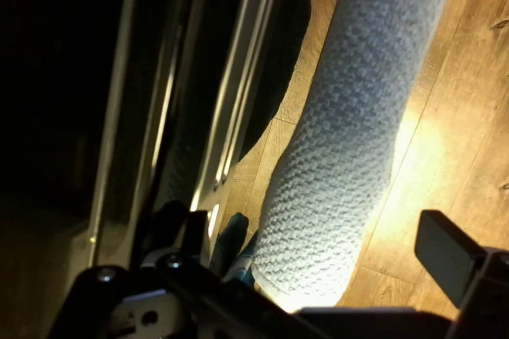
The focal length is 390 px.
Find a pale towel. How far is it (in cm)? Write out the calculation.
Pixel: (340, 158)
Edge pixels: (295, 129), (391, 165)
Apparent size = √((391 - 295)² + (165 - 129)²) = 103 px
Physical size ≈ 4.6 cm
Depth = focal length · physical size / apparent size = 390 · 4.6 / 103 = 17.4 cm
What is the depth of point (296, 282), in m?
0.188
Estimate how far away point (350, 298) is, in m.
1.108
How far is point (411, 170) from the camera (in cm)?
97.8
